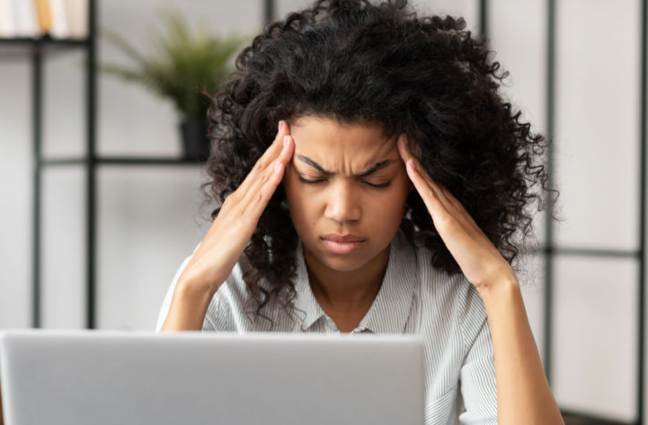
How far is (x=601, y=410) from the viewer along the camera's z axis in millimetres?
2946

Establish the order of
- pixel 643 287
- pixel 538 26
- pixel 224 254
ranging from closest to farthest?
pixel 224 254 → pixel 643 287 → pixel 538 26

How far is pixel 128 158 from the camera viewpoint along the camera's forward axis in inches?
105

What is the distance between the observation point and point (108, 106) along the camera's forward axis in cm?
296

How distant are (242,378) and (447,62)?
2.31ft

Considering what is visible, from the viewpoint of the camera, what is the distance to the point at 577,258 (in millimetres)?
3024

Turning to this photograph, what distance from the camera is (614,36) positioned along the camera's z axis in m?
2.91

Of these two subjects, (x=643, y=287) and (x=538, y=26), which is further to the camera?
(x=538, y=26)

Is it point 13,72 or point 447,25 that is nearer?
point 447,25

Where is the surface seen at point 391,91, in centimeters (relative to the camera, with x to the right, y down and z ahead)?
(9, -16, 142)

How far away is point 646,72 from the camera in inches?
106

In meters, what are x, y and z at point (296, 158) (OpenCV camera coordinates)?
(-0.04, -0.07, 1.42)

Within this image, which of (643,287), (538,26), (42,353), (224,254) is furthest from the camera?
(538,26)

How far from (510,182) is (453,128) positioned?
0.14m

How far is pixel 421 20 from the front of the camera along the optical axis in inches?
60.2

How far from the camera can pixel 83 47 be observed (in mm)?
2549

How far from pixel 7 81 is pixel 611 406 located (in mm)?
1854

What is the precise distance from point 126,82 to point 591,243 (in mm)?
1343

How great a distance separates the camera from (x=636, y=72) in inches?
112

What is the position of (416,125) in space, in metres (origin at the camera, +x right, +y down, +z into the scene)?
(0.12, -0.12, 1.43)

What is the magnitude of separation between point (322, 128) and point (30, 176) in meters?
1.68

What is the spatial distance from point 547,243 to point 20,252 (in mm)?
1441

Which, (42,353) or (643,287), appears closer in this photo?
(42,353)
